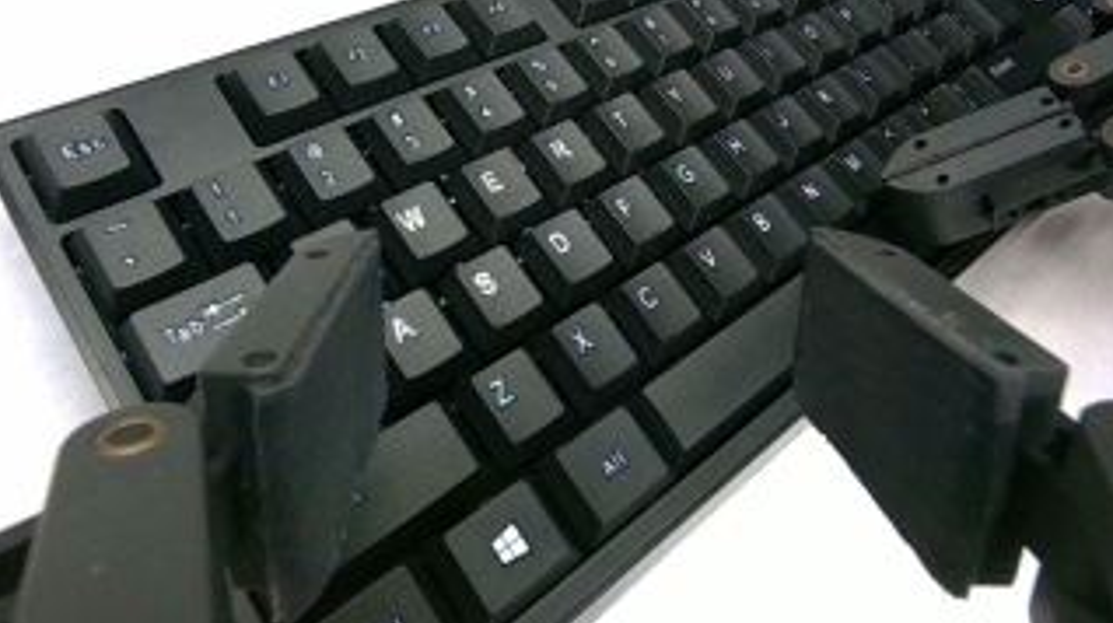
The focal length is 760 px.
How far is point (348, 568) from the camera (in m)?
0.117
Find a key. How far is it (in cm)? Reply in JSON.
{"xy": [607, 474], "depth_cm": 13.5}
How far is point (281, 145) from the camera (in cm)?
15.0
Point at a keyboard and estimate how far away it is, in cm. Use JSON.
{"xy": [589, 124], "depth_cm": 17.6}
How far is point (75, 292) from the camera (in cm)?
12.7
